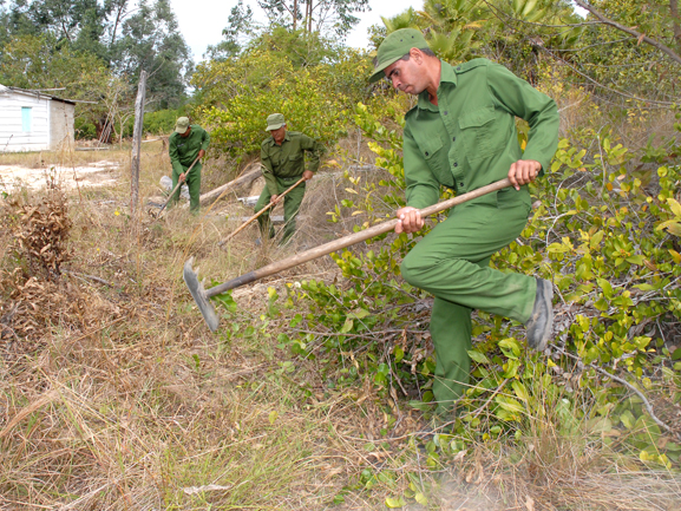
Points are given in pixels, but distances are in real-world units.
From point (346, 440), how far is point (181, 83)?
45.0m

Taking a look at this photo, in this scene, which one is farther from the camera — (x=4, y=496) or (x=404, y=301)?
(x=404, y=301)

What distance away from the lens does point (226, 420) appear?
2694 mm

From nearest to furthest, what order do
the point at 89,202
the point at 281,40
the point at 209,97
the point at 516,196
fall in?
the point at 516,196, the point at 89,202, the point at 209,97, the point at 281,40

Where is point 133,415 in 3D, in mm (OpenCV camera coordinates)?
(-1056, 821, 2684)

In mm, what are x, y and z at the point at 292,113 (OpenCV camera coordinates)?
(-831, -2433, 8999)

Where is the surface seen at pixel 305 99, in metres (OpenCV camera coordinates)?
(-0.64, -2.80, 9.43)

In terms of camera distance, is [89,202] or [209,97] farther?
[209,97]

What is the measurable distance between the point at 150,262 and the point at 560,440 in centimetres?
399

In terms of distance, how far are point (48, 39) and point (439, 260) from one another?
3993 centimetres

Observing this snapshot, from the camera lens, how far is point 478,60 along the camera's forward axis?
2.81m

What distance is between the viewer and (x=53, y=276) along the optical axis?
12.7ft

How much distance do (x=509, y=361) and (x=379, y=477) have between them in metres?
0.82

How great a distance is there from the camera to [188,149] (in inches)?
339

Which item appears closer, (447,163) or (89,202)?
(447,163)

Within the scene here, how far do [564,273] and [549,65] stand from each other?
5.32 metres

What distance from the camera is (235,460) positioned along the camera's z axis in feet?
8.03

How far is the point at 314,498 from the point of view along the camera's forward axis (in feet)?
7.63

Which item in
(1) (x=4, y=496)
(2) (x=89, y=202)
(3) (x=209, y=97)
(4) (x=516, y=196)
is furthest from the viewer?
(3) (x=209, y=97)

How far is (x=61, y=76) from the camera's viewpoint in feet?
97.4

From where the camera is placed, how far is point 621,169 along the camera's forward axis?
3184 mm

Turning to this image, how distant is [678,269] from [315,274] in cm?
300

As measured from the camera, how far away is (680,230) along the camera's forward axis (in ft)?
7.98
